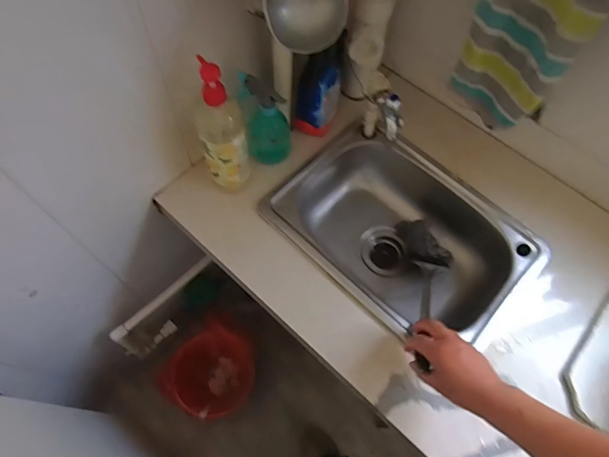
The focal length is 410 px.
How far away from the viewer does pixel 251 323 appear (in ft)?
4.393

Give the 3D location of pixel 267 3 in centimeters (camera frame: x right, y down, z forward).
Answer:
(-4.6, -28.3, 51.4)

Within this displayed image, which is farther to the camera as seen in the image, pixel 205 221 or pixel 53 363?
pixel 53 363

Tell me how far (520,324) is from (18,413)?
1173 millimetres

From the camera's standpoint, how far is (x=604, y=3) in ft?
1.546

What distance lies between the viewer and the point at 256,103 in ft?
2.380

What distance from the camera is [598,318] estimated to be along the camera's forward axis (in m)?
0.708

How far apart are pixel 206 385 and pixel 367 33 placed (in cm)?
110.1

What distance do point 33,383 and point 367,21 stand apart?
3.231 feet

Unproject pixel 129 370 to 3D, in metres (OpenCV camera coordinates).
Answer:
(-0.516, 0.417, 1.201)

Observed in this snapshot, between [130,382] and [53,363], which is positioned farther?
[130,382]

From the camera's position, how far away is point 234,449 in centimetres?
123.4

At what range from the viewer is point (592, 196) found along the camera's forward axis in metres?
0.812

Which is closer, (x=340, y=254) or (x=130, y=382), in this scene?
(x=340, y=254)

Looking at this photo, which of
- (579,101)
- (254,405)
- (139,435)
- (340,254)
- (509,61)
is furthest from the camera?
(254,405)

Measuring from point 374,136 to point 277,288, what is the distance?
39.0 centimetres

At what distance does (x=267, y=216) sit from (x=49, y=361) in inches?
22.78

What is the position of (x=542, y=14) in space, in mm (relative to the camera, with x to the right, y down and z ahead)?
(307, -276, 526)

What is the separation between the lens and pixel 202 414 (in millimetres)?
1083

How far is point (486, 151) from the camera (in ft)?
2.887

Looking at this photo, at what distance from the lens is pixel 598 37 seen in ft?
1.784

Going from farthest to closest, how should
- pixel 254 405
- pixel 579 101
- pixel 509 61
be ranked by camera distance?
pixel 254 405 > pixel 579 101 > pixel 509 61

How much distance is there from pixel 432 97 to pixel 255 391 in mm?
1007
